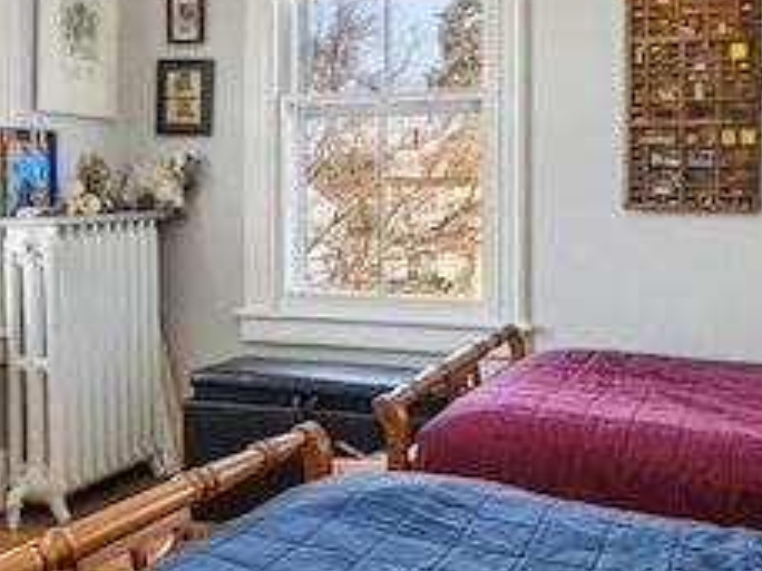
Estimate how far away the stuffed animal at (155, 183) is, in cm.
381.2
